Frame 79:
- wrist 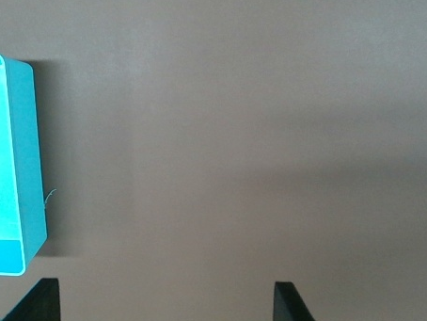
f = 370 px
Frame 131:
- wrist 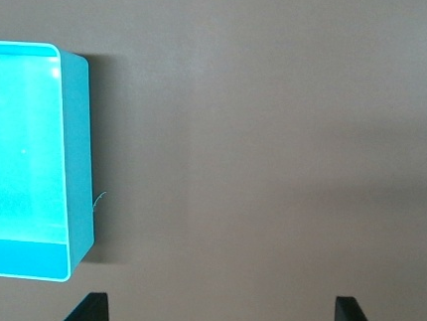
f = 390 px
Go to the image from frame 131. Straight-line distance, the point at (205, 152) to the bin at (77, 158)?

18.5 cm

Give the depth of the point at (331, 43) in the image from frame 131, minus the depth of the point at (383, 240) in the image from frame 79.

-8.8 cm

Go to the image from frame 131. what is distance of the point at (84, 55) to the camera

59.2 cm

